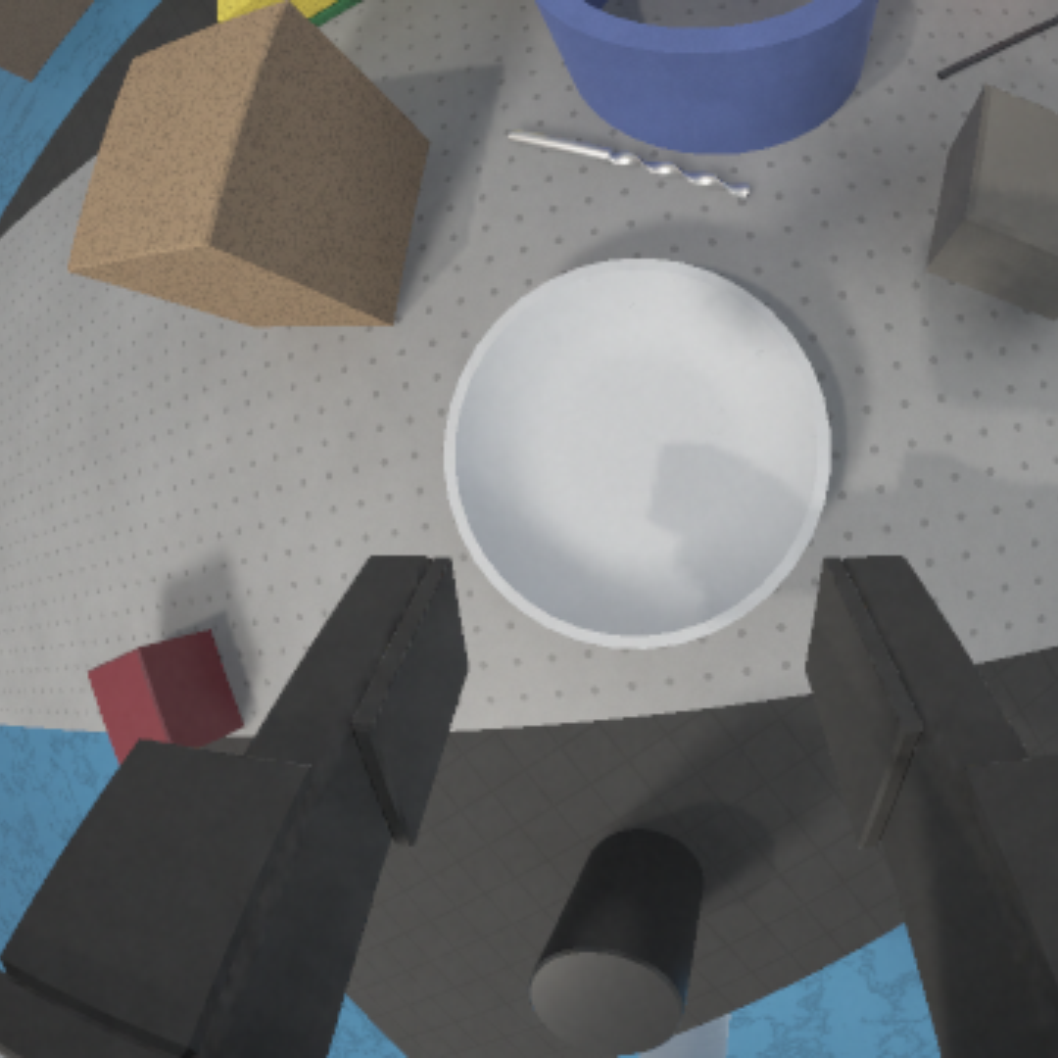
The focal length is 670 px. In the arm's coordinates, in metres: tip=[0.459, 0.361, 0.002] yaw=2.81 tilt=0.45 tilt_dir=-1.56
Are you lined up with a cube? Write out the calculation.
Cube: at (1030, 207)
Spot straight below the gripper: (687, 561)
Gap right in the image ≈ 0.079 m
Gap up in the image ≈ 0.080 m
Image right, in the arm's axes = (cos(yaw), sin(yaw)) = (cos(2.81), sin(2.81)) = (-0.946, 0.326)
Image up, in the arm's axes = (-sin(yaw), cos(yaw)) = (-0.326, -0.946)
Move = gap right * image right + gap up * image up = 0.079 * (-0.946, 0.326) + 0.080 * (-0.326, -0.946) = (-0.101, -0.050) m
Goal = tip + move = (0.459, 0.361) + (-0.101, -0.050) = (0.358, 0.311) m
Distance to move = sqrt((-0.101)^2 + (-0.050)^2) = 0.113 m
Lined up (within 0.02 m)? 0.113 >= 0.02, so no
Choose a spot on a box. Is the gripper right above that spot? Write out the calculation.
Box: at (254, 180)
Spot straight below the gripper: (687, 561)
Gap right in the image ≈ -0.084 m
Gap up in the image ≈ 0.083 m
Image right, in the arm's axes = (cos(yaw), sin(yaw)) = (cos(2.81), sin(2.81)) = (-0.946, 0.326)
Image up, in the arm's axes = (-sin(yaw), cos(yaw)) = (-0.326, -0.946)
Move = gap right * image right + gap up * image up = -0.084 * (-0.946, 0.326) + 0.083 * (-0.326, -0.946) = (0.052, -0.106) m
Goal = tip + move = (0.459, 0.361) + (0.052, -0.106) = (0.511, 0.255) m
Distance to move = sqrt(0.052^2 + (-0.106)^2) = 0.118 m
Lined up (within 0.02 m)? 0.118 >= 0.02, so no
